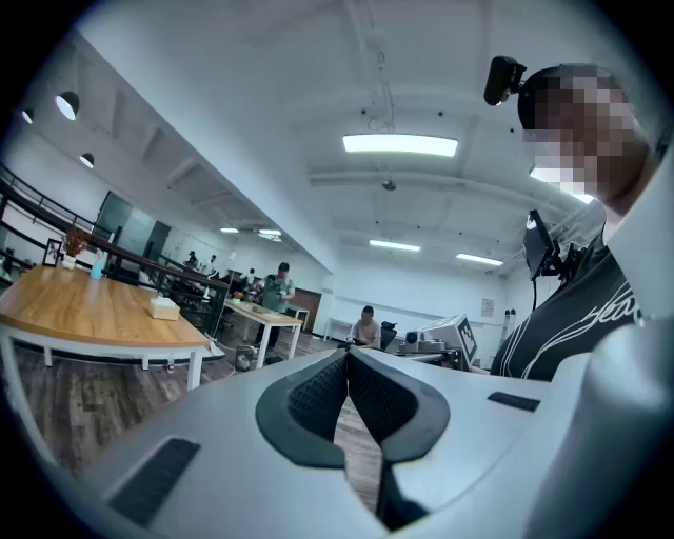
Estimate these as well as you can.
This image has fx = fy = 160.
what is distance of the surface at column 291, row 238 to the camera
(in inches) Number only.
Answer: 141.2
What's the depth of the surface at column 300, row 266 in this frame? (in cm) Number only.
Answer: 681.5
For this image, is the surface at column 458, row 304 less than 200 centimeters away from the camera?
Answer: No.
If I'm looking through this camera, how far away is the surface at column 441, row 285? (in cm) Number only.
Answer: 534.4
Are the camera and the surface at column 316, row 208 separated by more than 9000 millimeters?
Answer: No.
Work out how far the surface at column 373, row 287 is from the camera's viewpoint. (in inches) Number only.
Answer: 233.1
